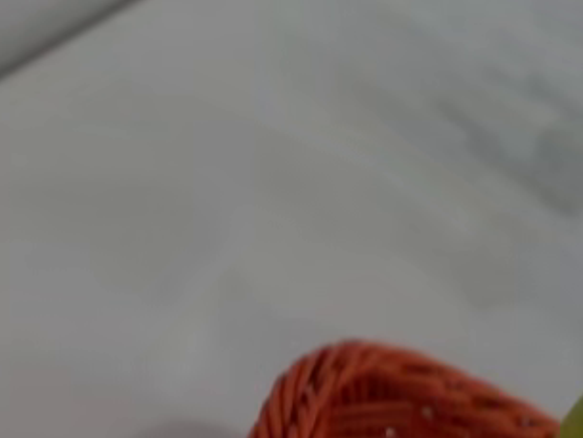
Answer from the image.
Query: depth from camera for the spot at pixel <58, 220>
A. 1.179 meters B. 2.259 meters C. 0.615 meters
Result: C
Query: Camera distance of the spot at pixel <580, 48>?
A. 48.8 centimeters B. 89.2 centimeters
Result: B
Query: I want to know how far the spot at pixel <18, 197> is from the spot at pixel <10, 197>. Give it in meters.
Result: 0.004 meters
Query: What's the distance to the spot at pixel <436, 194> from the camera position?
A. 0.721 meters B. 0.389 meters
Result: A
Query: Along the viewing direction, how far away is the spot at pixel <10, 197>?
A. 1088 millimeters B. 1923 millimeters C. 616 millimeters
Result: C
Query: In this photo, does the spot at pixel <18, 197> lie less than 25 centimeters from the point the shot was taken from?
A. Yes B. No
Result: B
